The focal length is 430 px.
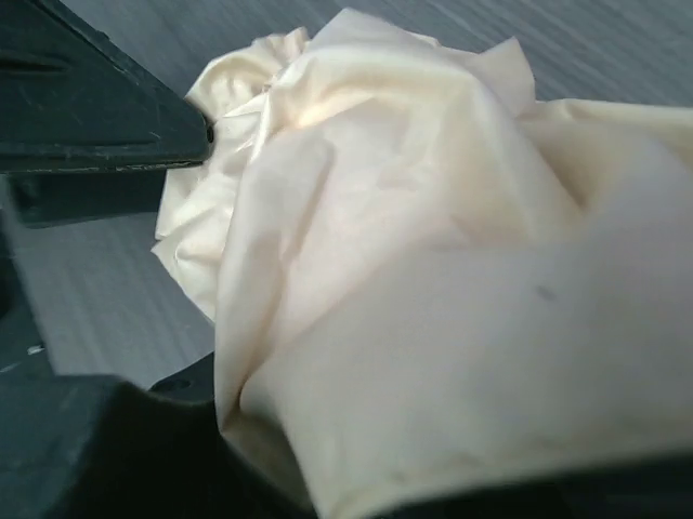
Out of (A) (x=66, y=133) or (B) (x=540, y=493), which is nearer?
(B) (x=540, y=493)

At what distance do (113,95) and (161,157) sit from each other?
18mm

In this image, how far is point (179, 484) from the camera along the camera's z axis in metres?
0.030

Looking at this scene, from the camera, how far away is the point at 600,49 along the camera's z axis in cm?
15.4

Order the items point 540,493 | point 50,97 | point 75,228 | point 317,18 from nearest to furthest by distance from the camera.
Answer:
point 540,493 → point 50,97 → point 317,18 → point 75,228

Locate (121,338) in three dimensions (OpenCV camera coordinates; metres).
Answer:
(-0.111, 0.039, 0.207)

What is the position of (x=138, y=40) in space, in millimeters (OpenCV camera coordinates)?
(-121, -126, 242)

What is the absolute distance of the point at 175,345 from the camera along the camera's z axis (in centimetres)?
19.5

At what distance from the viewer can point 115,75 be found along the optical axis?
10.2cm

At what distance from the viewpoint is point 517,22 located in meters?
0.167

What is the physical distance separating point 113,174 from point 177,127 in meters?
0.099

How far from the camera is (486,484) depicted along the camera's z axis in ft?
0.097

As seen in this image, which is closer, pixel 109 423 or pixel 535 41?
pixel 109 423

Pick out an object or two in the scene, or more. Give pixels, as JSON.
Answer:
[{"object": "fabric", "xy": [432, 269]}]

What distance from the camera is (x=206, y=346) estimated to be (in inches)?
7.47

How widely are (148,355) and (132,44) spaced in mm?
178

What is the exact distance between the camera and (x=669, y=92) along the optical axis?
0.144m

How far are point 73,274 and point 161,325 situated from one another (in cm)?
6.9
